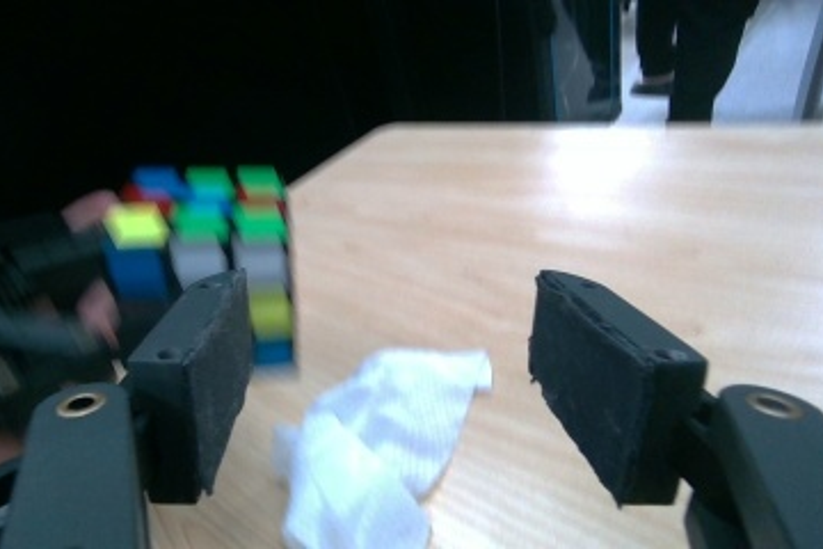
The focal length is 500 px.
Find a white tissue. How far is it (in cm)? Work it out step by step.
Pixel: (364, 458)
Endpoints: (275, 449), (451, 449)
Size in pixels = 451 - 275 = 176 px
Real size ≈ 9.3 cm
Depth = focal length × real size / size in pixels = 500 × 9.3 / 176 = 26.4 cm
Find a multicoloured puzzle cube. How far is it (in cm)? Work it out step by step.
Pixel: (195, 225)
Endpoints: (108, 266), (289, 266)
Size in pixels = 289 - 108 = 181 px
Real size ≈ 5.4 cm
Depth = focal length × real size / size in pixels = 500 × 5.4 / 181 = 14.9 cm
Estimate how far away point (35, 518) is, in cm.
4.8
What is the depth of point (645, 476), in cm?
6.9
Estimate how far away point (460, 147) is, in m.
0.523
